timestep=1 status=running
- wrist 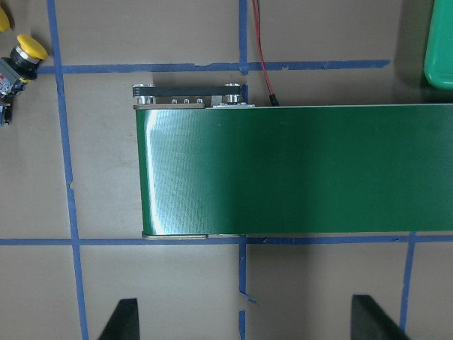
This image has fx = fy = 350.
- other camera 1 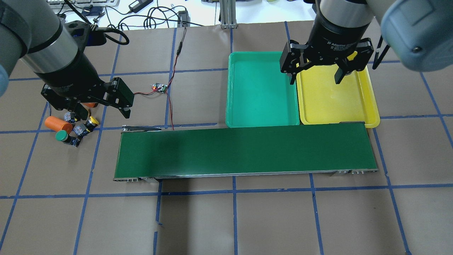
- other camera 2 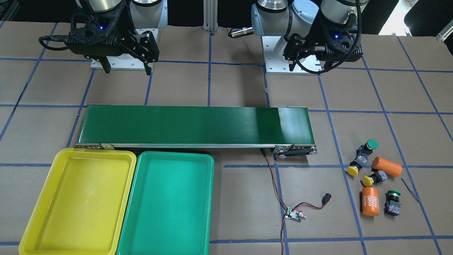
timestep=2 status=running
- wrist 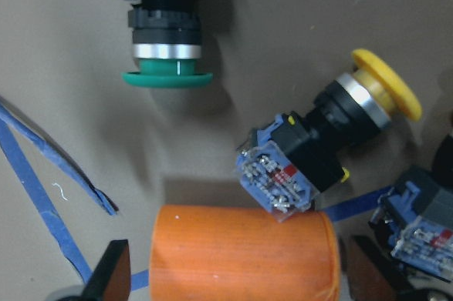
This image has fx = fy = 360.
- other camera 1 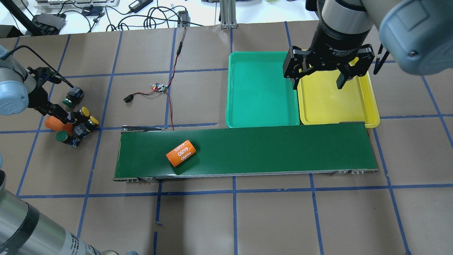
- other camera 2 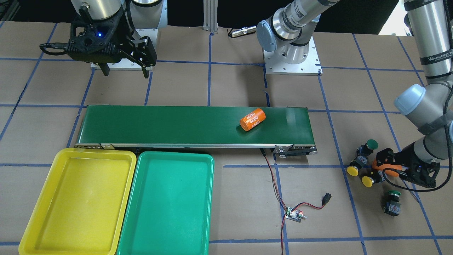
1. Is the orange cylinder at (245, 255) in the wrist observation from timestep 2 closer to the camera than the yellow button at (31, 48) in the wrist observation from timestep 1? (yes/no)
Yes.
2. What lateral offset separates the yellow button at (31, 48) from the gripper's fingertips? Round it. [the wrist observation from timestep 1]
Left by 23 cm.
